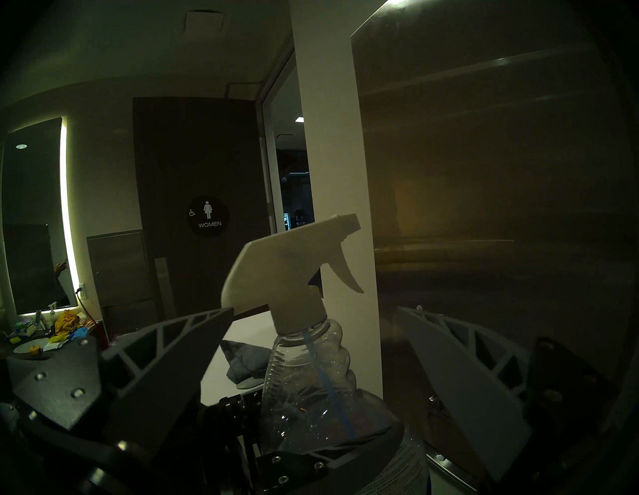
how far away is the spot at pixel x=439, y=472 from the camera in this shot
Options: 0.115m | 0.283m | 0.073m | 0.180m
0.283m
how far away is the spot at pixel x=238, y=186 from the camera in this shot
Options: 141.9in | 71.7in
71.7in
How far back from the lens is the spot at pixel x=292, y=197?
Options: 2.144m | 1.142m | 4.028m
4.028m
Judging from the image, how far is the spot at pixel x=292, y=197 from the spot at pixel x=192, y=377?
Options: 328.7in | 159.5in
159.5in
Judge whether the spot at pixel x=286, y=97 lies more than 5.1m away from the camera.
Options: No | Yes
No
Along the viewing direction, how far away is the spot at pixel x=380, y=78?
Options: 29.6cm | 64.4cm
29.6cm
